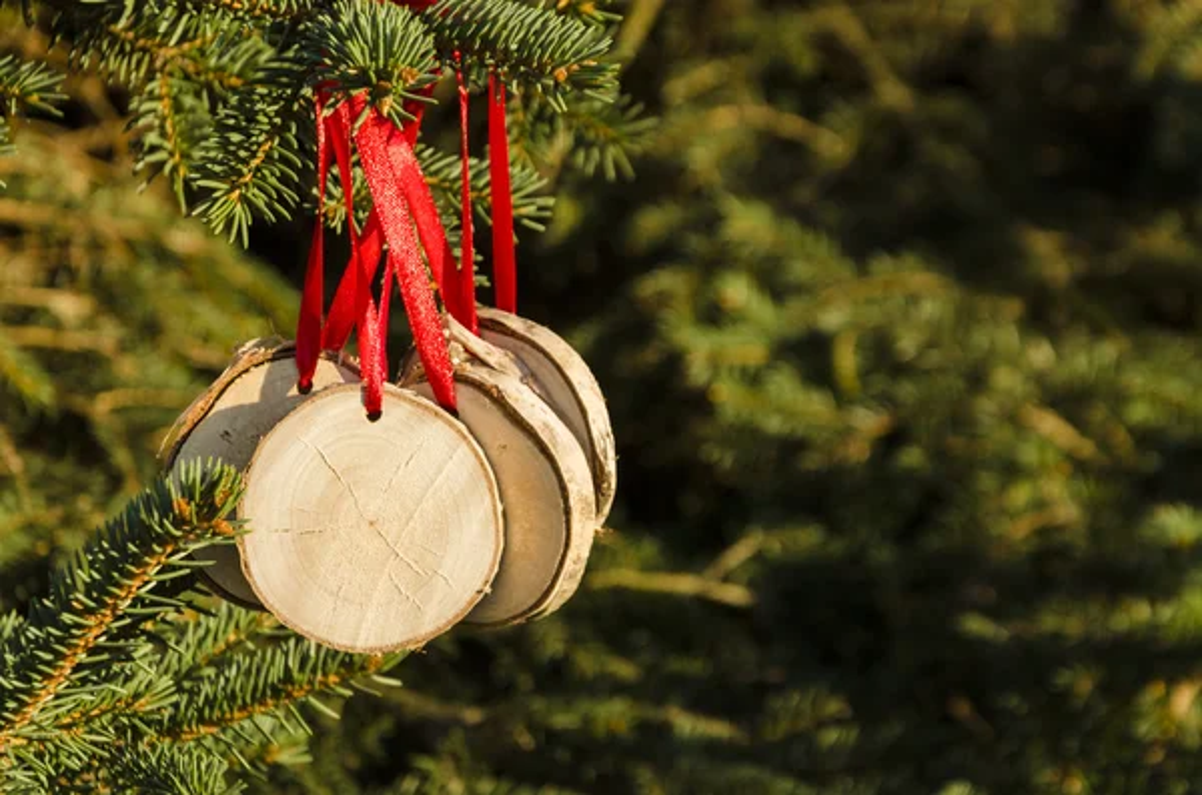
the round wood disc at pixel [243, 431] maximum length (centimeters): 6.7
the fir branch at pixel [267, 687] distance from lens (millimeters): 631
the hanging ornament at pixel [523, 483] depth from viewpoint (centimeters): 56.9
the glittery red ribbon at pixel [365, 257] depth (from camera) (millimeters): 583
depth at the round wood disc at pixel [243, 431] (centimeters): 58.2
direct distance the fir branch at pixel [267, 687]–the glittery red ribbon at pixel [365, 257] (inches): 5.4
